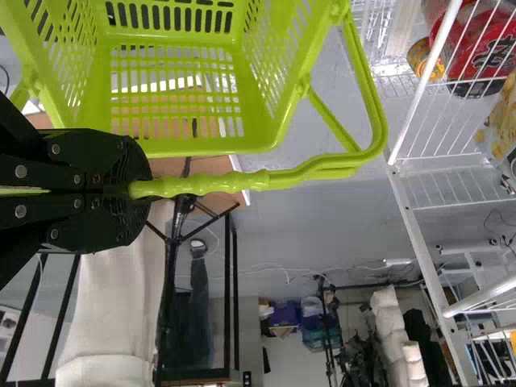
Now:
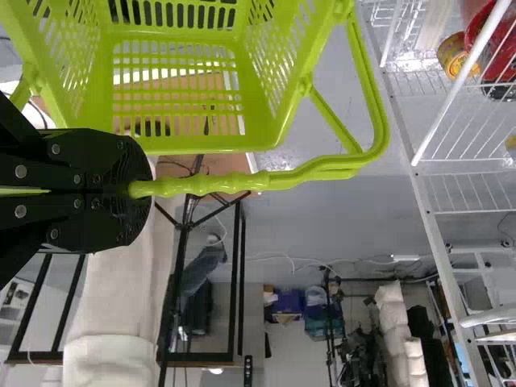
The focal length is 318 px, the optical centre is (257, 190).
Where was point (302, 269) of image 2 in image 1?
[296, 279]
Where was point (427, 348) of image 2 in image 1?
[426, 352]
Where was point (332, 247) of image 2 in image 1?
[324, 255]
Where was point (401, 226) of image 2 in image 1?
[391, 230]
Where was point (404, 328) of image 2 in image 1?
[401, 333]
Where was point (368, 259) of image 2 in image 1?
[360, 265]
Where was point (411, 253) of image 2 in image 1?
[403, 257]
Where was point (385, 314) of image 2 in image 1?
[381, 319]
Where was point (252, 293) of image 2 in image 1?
[247, 307]
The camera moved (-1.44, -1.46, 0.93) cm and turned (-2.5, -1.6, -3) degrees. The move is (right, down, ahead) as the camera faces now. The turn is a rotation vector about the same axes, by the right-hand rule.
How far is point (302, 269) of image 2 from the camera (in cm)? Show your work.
Match in image 1: (296, 279)
Lens distortion: small
With the camera's turn undone = (296, 279) rotated by (2.5, 1.6, 3) degrees = (300, 267)
Shift in x = 300 − 302 = -2 px, too small to triangulate
Depth ≈ 300.0 cm
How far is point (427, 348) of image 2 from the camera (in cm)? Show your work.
Match in image 1: (426, 352)
Lens distortion: small
With the camera's turn undone = (426, 352) rotated by (2.5, 1.6, 3) degrees = (425, 346)
Shift in x = 425 − 427 = -2 px, too small to triangulate
Depth ≈ 263.8 cm
